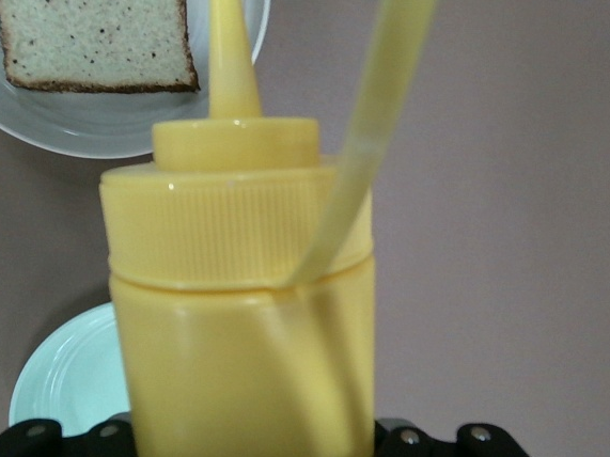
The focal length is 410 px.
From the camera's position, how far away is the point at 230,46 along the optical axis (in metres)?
0.086

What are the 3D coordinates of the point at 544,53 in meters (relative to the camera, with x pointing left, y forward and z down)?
(-0.172, 0.303, -0.126)

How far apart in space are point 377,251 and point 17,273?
9.96 inches

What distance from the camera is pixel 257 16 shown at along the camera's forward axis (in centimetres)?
24.6

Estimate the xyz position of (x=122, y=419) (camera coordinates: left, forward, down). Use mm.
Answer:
(51, 111, 53)

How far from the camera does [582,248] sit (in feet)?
1.115

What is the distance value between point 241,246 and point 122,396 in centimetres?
28.3

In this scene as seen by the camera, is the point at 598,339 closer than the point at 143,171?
No

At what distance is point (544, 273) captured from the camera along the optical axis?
1.112ft

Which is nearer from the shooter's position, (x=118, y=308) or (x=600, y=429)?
(x=118, y=308)

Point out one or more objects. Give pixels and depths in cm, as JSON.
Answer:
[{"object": "slice", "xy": [94, 30], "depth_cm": 24.6}, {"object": "beige plate", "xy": [110, 132], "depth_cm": 25.4}, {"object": "bottle", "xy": [239, 303], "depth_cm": 7.3}]

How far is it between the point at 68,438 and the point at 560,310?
36.9 centimetres

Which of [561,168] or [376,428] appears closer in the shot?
[376,428]

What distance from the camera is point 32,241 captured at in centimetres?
27.1

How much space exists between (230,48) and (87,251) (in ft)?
0.786

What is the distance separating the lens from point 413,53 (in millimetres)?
287

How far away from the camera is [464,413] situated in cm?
35.3

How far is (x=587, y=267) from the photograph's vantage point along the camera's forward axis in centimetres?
34.4
